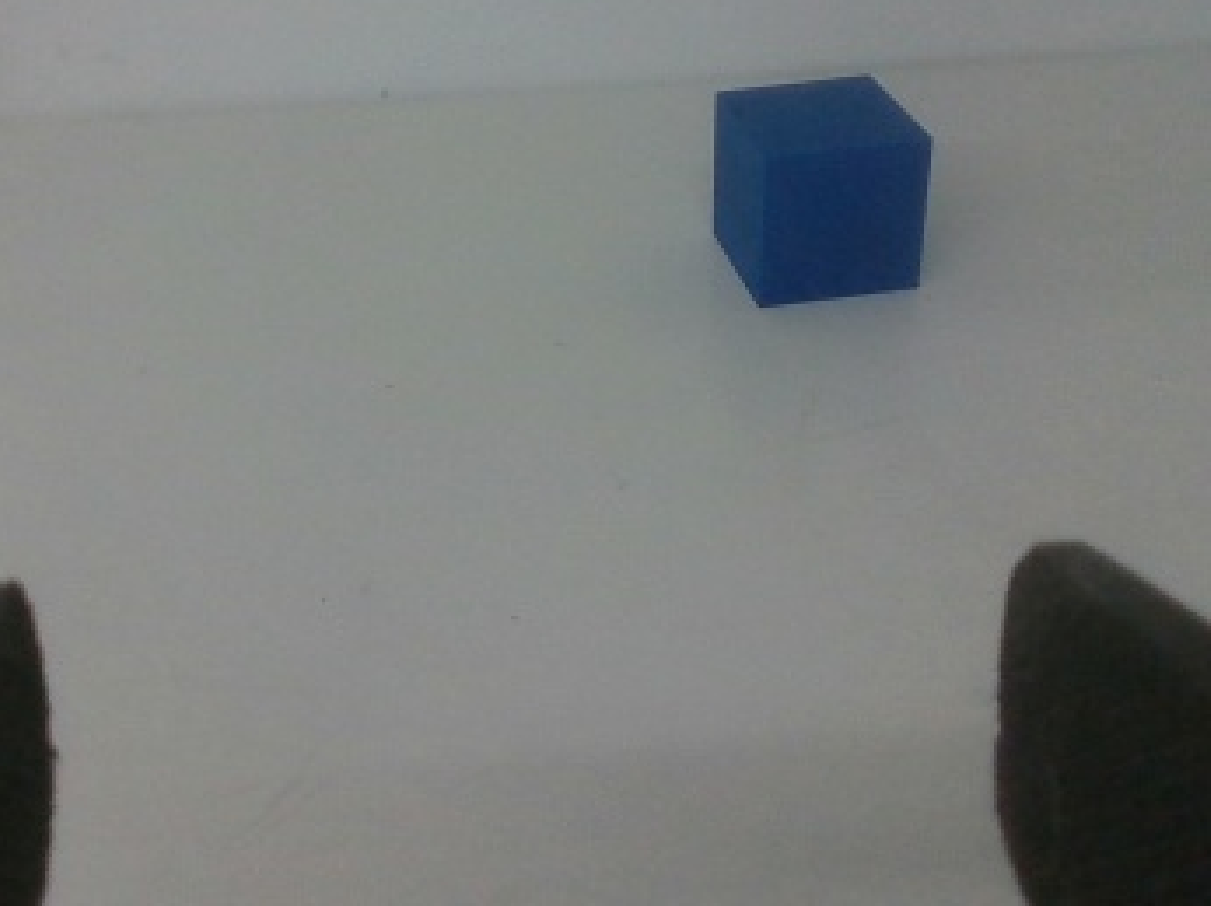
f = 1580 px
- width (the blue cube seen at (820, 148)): 63 millimeters
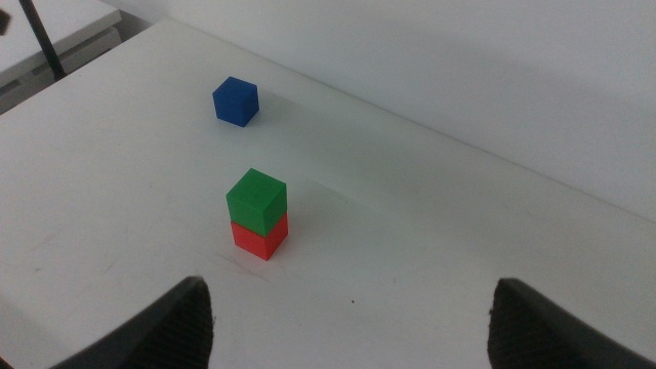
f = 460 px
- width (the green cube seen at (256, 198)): 70 millimeters
